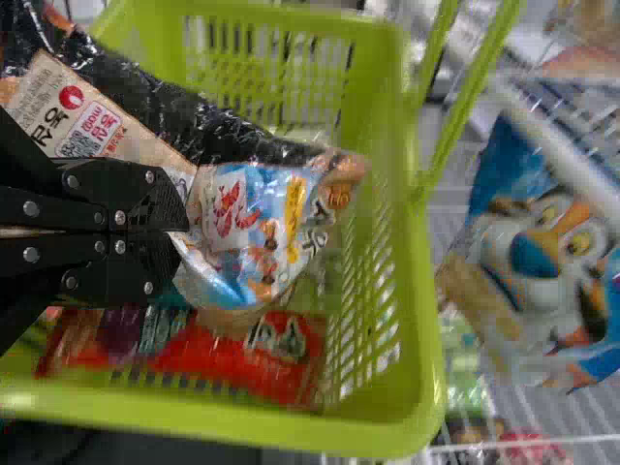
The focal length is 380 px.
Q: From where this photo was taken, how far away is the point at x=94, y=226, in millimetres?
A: Close to 121 mm.
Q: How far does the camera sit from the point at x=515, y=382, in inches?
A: Maybe 15.5 in.
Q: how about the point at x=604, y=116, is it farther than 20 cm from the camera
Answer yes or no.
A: Yes
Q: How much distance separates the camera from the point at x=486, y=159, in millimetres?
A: Estimated at 433 mm.
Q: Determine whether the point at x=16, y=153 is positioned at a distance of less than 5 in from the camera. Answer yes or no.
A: Yes
